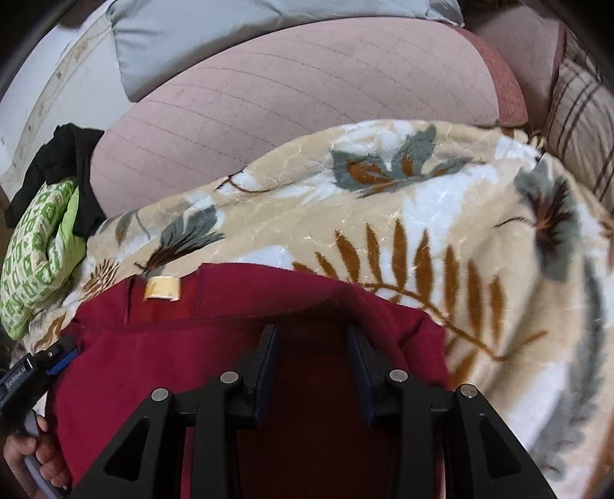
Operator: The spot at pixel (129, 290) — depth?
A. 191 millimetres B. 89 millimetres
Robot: A
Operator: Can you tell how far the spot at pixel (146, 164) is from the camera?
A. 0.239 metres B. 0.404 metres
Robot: A
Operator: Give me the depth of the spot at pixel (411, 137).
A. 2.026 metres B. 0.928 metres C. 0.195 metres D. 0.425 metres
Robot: C
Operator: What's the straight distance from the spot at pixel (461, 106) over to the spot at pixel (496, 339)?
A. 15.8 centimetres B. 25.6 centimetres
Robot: B
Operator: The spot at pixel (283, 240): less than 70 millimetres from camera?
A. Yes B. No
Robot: B
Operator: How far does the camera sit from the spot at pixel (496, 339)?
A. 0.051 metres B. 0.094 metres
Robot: B
